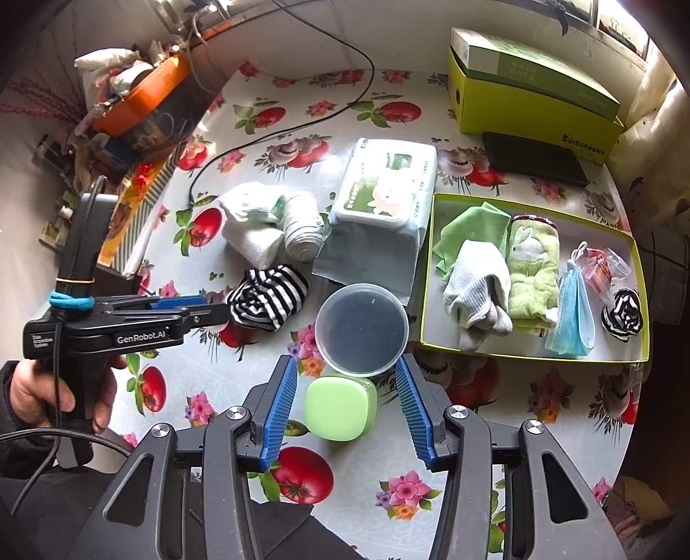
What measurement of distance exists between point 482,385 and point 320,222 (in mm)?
223

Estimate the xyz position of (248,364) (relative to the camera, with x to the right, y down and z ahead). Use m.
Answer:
(-0.105, 0.078, 0.268)

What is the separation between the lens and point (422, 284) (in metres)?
0.24

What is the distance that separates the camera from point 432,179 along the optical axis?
229 mm

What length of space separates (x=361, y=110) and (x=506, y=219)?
12.21 inches

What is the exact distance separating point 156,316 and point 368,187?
7.84 inches

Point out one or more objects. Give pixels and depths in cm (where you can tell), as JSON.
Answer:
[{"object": "yellow-green tray", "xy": [535, 355]}, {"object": "clear-lidded tub", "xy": [362, 329]}, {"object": "blue mask", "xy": [571, 314], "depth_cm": 17.8}, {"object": "green box", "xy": [340, 405], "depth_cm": 17.7}, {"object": "black case", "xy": [532, 161], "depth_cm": 25.8}, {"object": "green towel", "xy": [532, 267], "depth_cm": 19.8}]

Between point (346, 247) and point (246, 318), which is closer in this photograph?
point (346, 247)

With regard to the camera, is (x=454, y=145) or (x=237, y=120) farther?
(x=237, y=120)

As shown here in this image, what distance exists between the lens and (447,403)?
8.3 cm

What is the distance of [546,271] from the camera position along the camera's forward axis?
185 mm

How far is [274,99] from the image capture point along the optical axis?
16.93 inches

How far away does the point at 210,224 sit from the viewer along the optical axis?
0.35 metres

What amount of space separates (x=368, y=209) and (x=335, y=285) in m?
0.09

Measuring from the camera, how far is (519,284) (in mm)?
201

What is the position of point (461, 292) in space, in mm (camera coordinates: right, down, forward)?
(89, 0, 187)

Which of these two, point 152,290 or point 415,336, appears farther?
point 152,290

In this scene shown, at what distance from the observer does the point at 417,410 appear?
0.08m
